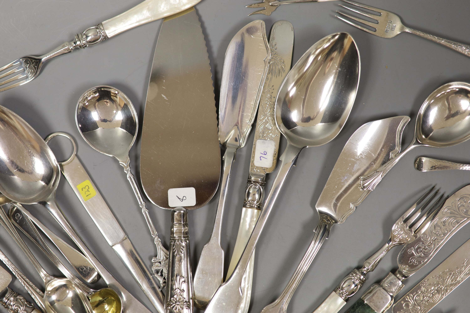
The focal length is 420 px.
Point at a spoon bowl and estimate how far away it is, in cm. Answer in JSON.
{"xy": [319, 99], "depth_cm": 26.6}
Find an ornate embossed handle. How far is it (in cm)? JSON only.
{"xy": [160, 248], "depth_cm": 26.6}
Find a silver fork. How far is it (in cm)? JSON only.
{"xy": [395, 239], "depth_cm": 25.5}
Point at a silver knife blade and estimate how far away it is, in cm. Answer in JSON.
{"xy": [359, 165], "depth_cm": 26.0}
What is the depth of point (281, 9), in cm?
28.1
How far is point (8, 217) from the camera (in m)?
0.269
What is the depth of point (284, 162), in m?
0.262
